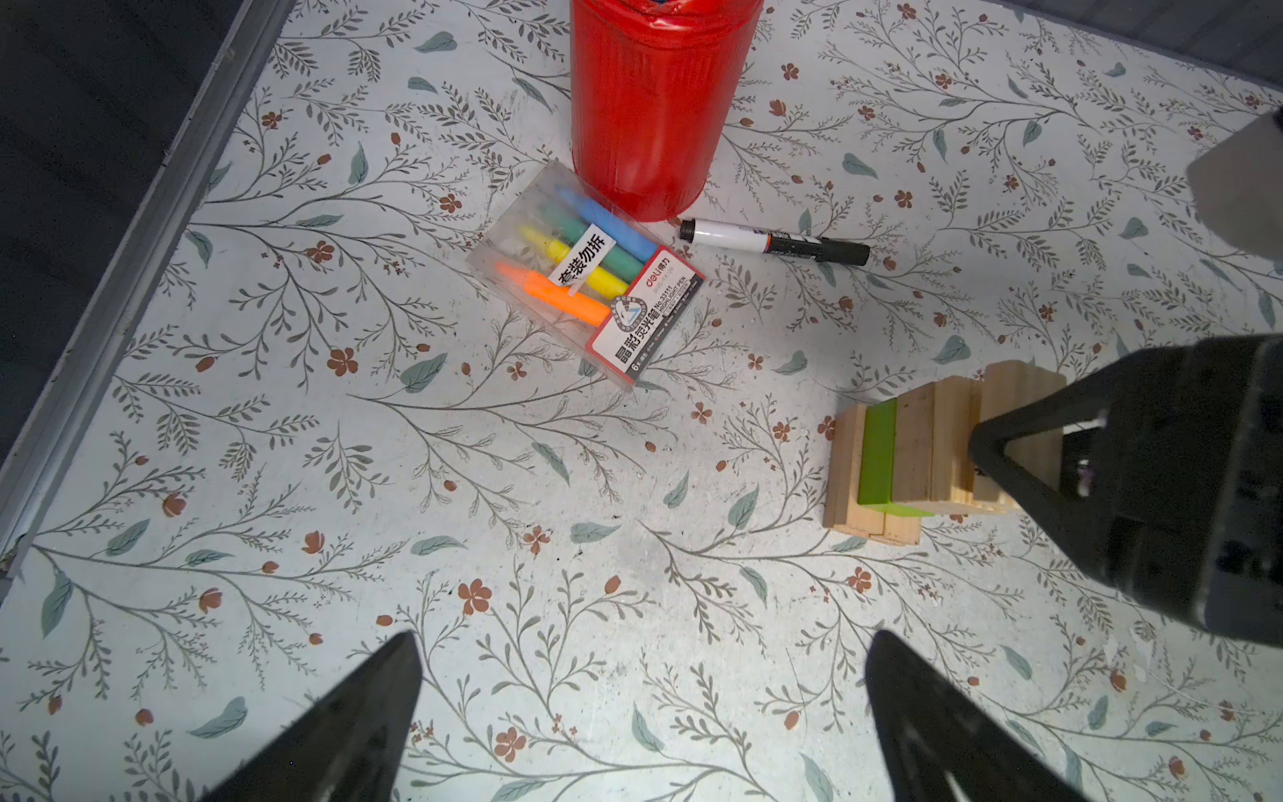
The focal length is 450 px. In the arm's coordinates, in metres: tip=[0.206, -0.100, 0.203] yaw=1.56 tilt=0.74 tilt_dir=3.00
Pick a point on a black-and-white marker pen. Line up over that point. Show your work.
Black-and-white marker pen: at (701, 232)
Spot straight below the gripper: (601, 577)
Error right in the picture ~ 0.069 m
Error up in the picture ~ 0.223 m
Picture right, in the arm's axes = (cos(yaw), sin(yaw)) = (cos(1.56), sin(1.56)) = (0.011, 1.000)
Picture up, in the arm's axes = (-sin(yaw), cos(yaw)) = (-1.000, 0.011)
Move = error right * picture right + error up * picture up = 0.069 * (0.011, 1.000) + 0.223 * (-1.000, 0.011) = (-0.222, 0.071) m
Goal = tip + move = (0.206, -0.100) + (-0.222, 0.071) = (-0.016, -0.029) m
Length of the move = sqrt((-0.222)**2 + 0.071**2) = 0.233 m
Lined up already (within 0.02 m)? 0.233 >= 0.02, so no
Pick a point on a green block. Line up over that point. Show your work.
Green block: at (879, 419)
Spot straight below the gripper: (601, 577)
Error right in the picture ~ 0.169 m
Error up in the picture ~ 0.087 m
Picture right, in the arm's axes = (cos(yaw), sin(yaw)) = (cos(1.56), sin(1.56)) = (0.011, 1.000)
Picture up, in the arm's axes = (-sin(yaw), cos(yaw)) = (-1.000, 0.011)
Move = error right * picture right + error up * picture up = 0.169 * (0.011, 1.000) + 0.087 * (-1.000, 0.011) = (-0.085, 0.170) m
Goal = tip + move = (0.206, -0.100) + (-0.085, 0.170) = (0.121, 0.070) m
Length of the move = sqrt((-0.085)**2 + 0.170**2) = 0.190 m
Lined up already (within 0.02 m)? 0.190 >= 0.02, so no
